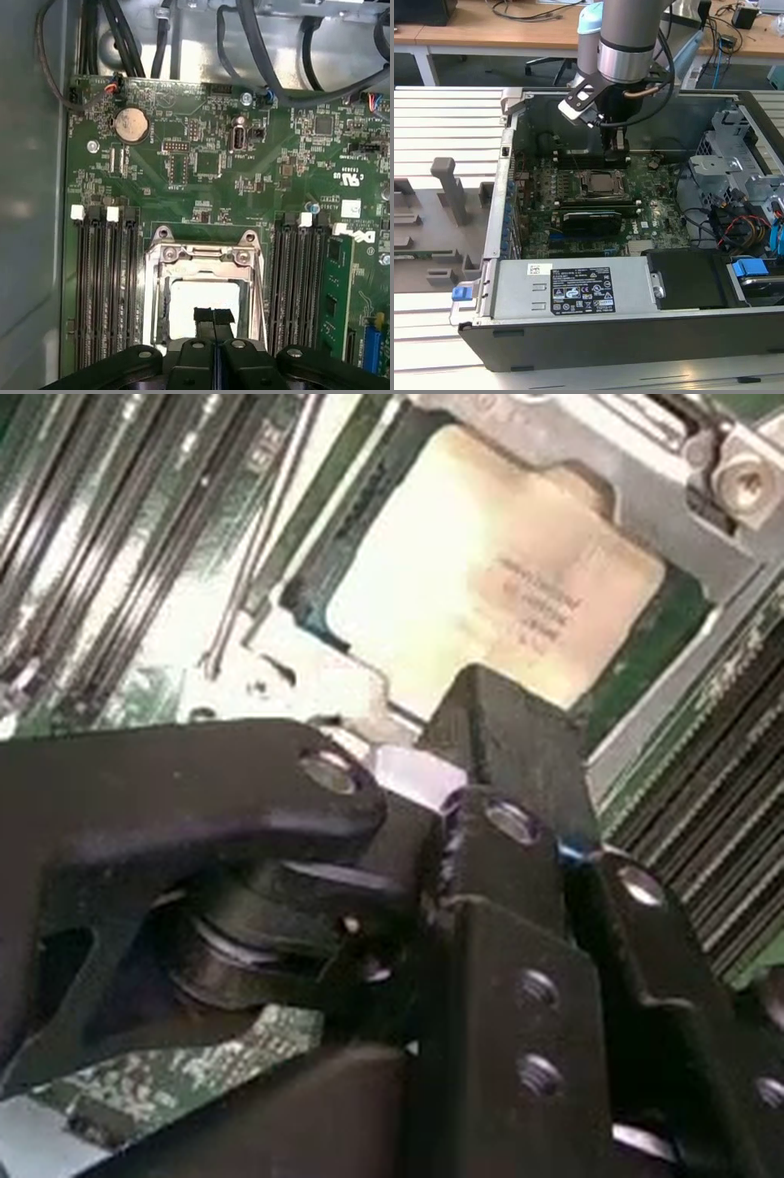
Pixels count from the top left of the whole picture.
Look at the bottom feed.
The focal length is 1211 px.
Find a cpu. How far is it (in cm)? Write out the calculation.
Pixel: (498, 572)
Endpoints: (415, 712), (569, 478)
Apparent size = sqrt((569 - 415)^2 + (712 - 478)^2) = 280 px
Physical size ≈ 4.5 cm
Depth = focal length * physical size / apparent size = 1211 * 4.5 / 280 = 19.5 cm
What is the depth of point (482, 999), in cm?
8.8
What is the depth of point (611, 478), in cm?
18.5
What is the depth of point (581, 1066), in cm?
8.7
